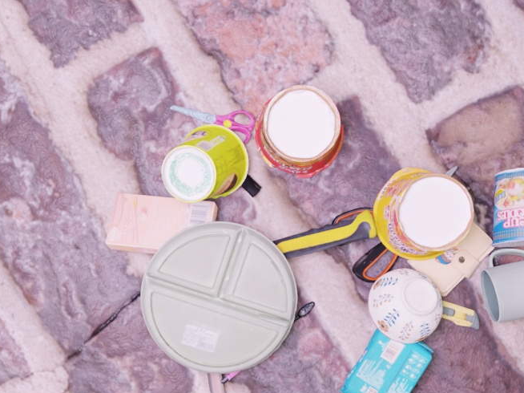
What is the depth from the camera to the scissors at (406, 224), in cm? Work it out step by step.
Edges: (456, 167), (356, 276)
Actual span across the view ≈ 22.8 cm
Span in the image = sqrt((456 - 356)^2 + (276 - 167)^2) = 148 px
Focal length ≈ 740 px
Distance = focal length * actual span / span in the image = 740 * 22.8 / 148 = 114.0 cm
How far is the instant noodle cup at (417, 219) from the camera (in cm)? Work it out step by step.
Edges: (373, 213), (474, 213)
Actual span across the view ≈ 14.7 cm
Span in the image = 474 - 373 = 101 px
Distance = focal length * actual span / span in the image = 740 * 14.7 / 101 = 107.7 cm
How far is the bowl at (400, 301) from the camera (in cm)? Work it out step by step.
Edges: (367, 306), (442, 306)
Actual span across the view ≈ 11.1 cm
Span in the image = 442 - 367 = 75 px
Distance = focal length * actual span / span in the image = 740 * 11.1 / 75 = 109.5 cm
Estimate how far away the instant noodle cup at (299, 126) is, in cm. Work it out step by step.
Edges: (299, 85), (299, 177)
Actual span across the view ≈ 13.6 cm
Span in the image = 177 - 85 = 92 px
Distance = focal length * actual span / span in the image = 740 * 13.6 / 92 = 109.4 cm
